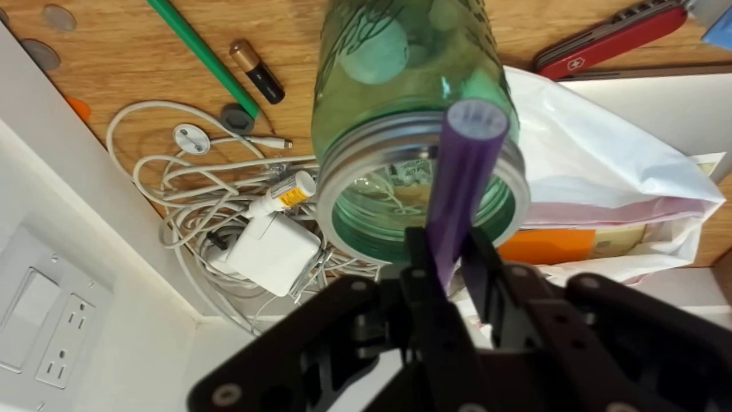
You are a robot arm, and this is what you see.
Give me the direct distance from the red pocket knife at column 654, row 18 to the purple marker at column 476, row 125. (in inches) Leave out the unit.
8.8
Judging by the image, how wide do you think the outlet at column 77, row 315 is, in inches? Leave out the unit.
1.0
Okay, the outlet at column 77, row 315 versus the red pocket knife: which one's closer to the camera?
red pocket knife
